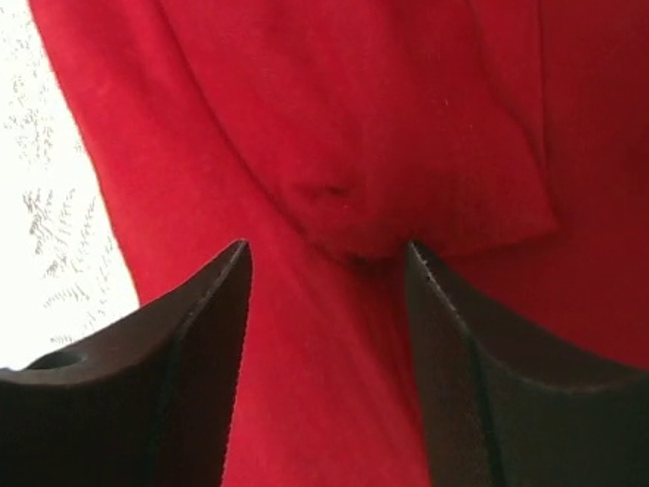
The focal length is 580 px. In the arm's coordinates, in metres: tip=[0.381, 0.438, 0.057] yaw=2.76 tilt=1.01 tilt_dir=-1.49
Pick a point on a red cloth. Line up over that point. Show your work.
Red cloth: pixel (368, 87)
Going straight down, the gripper lands at: (361, 246)
Gap right in the picture ≈ 0.009 m
Gap up in the picture ≈ 0.042 m
Picture right, in the arm's axes = (cos(yaw), sin(yaw)) = (cos(2.76), sin(2.76)) = (-0.928, 0.372)
Picture up, in the arm's axes = (-sin(yaw), cos(yaw)) = (-0.372, -0.928)
Move = gap right × picture right + gap up × picture up = 0.009 × (-0.928, 0.372) + 0.042 × (-0.372, -0.928) = (-0.024, -0.036) m
New position = tip + move = (0.381, 0.438) + (-0.024, -0.036) = (0.357, 0.402) m
Distance to move = √((-0.024)² + (-0.036)²) = 0.043 m
Already lined up (within 0.02 m)? 0.043 ≥ 0.02, so no
